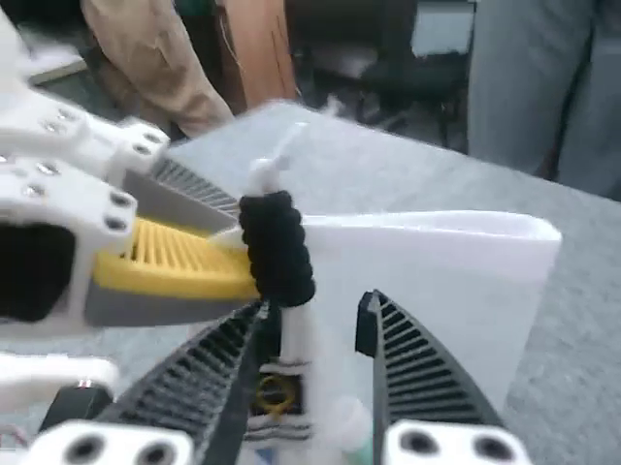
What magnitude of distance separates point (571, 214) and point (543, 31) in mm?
412

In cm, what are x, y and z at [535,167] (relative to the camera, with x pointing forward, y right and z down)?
(88.1, 45.8, -12.0)

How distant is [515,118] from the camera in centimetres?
82.7

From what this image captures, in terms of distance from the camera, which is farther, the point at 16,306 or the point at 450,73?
the point at 450,73

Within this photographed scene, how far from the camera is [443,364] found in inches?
3.82

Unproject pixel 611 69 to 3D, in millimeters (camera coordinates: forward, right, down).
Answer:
(703, 491, -253)

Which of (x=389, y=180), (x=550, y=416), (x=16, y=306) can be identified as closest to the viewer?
(x=16, y=306)

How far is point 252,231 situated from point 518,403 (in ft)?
0.87

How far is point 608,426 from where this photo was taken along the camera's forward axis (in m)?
0.28

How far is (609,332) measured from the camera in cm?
34.0

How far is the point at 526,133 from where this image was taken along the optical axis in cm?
83.9

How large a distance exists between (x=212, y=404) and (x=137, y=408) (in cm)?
1.4

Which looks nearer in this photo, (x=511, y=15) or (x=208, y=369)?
(x=208, y=369)

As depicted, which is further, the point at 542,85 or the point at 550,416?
the point at 542,85

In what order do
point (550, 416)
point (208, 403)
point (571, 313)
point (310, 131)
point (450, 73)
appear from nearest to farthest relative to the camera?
point (208, 403)
point (550, 416)
point (571, 313)
point (310, 131)
point (450, 73)

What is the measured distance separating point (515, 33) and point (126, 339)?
743 millimetres

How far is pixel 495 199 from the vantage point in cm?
48.6

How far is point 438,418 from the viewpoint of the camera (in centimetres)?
8.2

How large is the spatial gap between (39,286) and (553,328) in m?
0.36

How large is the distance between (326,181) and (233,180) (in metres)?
0.13

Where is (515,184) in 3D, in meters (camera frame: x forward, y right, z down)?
(0.502, 0.239, -0.049)

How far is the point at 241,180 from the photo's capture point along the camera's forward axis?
585 millimetres

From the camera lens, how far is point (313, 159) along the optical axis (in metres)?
0.61
